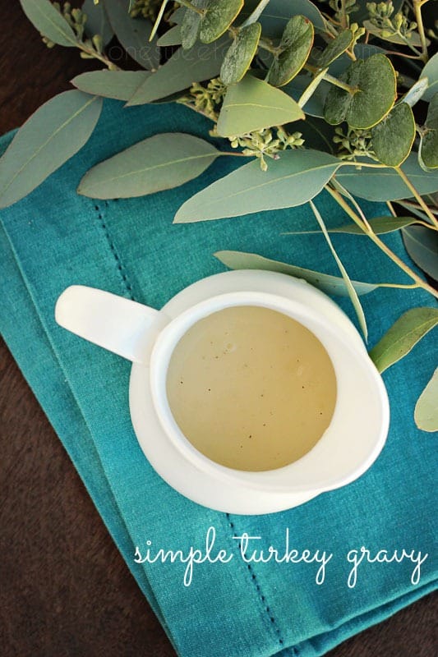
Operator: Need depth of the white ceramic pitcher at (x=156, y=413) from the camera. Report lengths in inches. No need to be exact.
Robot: I'd estimate 20 inches.
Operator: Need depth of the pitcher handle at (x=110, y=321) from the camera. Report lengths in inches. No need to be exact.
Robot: I'd estimate 20 inches.
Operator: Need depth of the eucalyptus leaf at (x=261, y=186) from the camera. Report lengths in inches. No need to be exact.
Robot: I'd estimate 18 inches.
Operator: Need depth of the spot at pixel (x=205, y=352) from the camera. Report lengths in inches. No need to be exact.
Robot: I'd estimate 21 inches.
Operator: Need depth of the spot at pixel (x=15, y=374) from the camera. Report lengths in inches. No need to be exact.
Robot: I'd estimate 24 inches.
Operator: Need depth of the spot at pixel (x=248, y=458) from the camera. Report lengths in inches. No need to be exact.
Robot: I'd estimate 21 inches.
